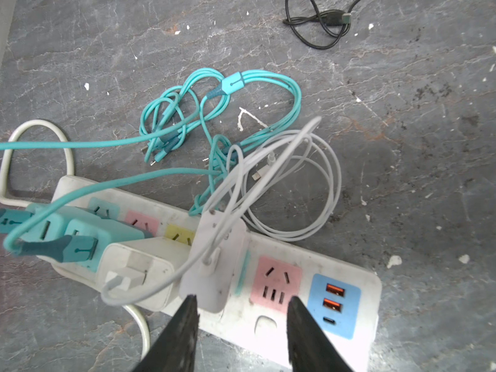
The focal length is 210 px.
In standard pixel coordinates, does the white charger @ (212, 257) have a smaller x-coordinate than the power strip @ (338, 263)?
yes
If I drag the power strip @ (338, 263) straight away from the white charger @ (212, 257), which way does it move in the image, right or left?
right
